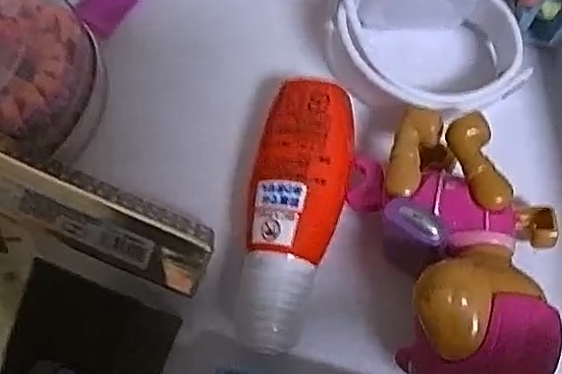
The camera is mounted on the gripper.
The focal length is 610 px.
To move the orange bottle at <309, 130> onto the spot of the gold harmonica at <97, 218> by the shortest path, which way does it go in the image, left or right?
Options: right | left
left
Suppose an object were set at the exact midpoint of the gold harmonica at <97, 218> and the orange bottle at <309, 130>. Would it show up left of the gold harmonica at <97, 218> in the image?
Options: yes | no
no
